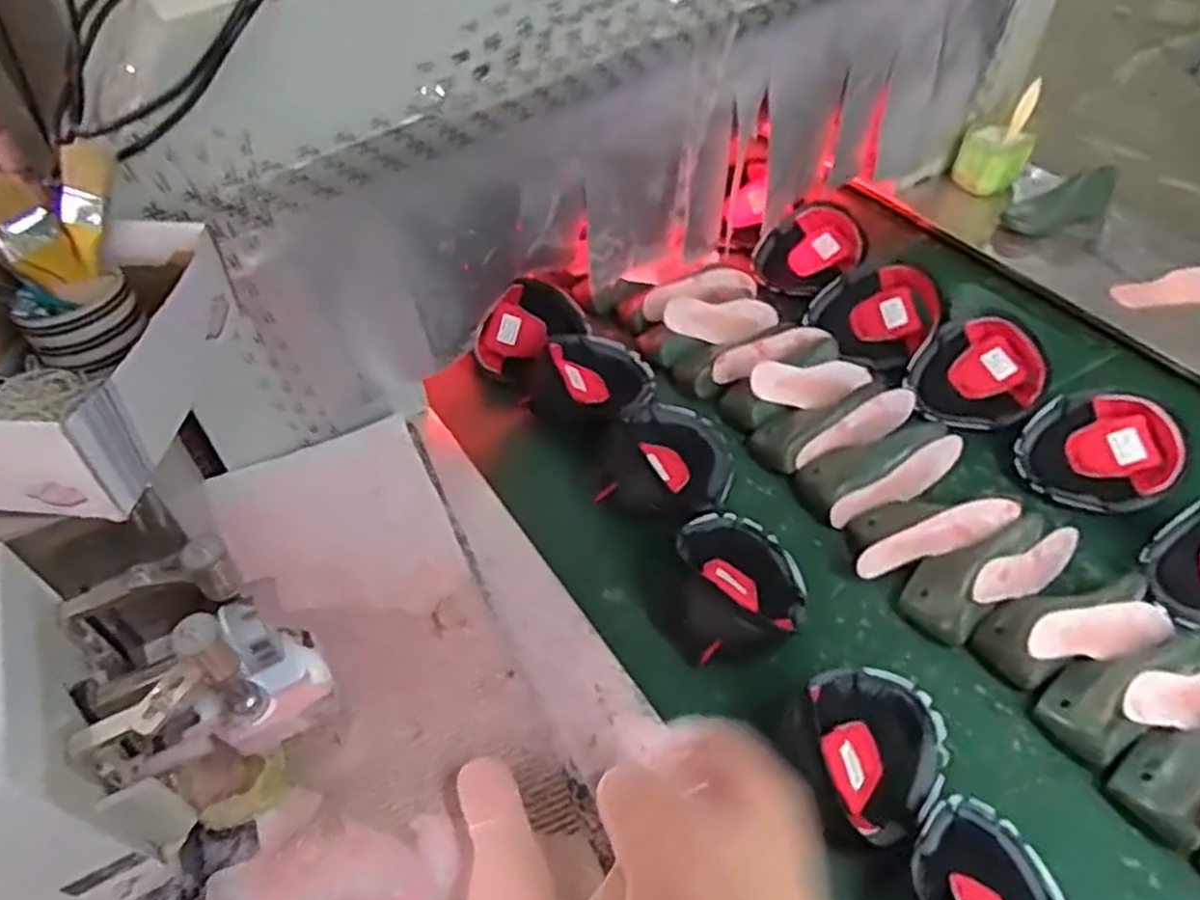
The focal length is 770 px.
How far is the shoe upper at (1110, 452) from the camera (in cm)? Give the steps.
Edges: (1012, 451), (1188, 451)
True size: about 18.7 cm
Size in pixels = 1188 - 1012 = 176 px
Distance from the camera = focal length * true size / size in pixels = 770 * 18.7 / 176 = 81.8 cm
